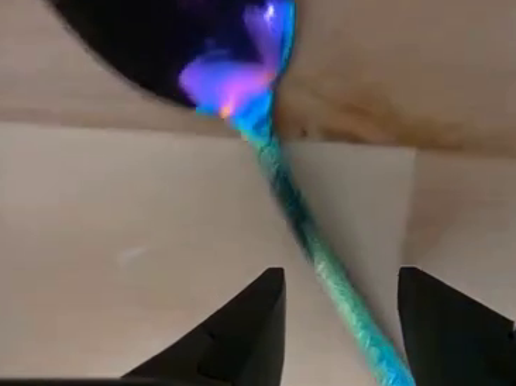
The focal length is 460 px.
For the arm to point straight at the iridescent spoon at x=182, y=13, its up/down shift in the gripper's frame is 6 centimeters up.
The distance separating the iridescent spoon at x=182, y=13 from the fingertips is 7 centimeters.
